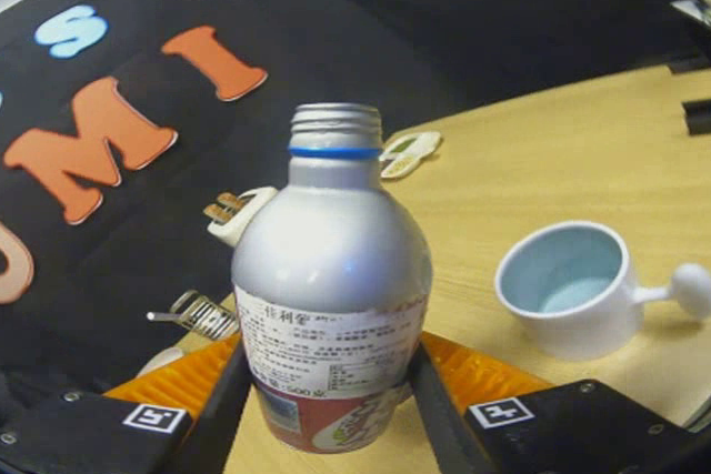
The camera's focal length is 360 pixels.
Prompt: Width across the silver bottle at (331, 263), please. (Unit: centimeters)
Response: 5.7 centimeters

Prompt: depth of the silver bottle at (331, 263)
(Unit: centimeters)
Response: 8.9 centimeters

